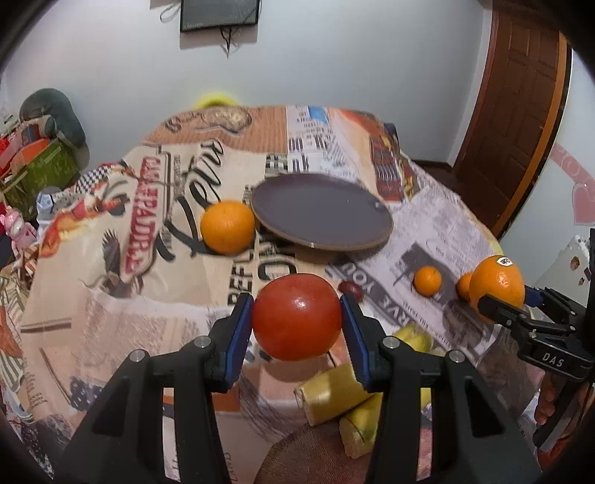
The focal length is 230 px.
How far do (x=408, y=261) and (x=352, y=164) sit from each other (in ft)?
0.776

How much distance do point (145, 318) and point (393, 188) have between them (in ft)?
1.402

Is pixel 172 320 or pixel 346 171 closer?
pixel 172 320

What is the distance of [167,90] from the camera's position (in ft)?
2.963

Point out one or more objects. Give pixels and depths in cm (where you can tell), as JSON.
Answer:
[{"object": "red tomato", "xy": [296, 316], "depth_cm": 9.8}, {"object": "dark purple plate", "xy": [321, 214], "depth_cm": 31.7}, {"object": "grape", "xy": [350, 288]}, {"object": "wooden door", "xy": [513, 111]}]

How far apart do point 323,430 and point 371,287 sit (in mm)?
152

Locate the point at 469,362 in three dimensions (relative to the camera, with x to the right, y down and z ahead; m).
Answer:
(0.060, 0.043, 0.054)

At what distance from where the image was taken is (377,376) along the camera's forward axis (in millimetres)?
61

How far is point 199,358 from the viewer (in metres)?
0.064

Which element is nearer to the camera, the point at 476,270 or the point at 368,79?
the point at 476,270

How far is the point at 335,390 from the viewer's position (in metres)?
0.125

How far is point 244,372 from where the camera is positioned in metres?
0.156

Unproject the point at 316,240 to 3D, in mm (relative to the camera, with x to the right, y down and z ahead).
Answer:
(19, 1, 246)

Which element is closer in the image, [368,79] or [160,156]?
[160,156]

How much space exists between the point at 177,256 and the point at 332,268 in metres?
0.174

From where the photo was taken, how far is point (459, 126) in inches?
61.99

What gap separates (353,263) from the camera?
256 mm

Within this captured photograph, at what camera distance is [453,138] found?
1675mm
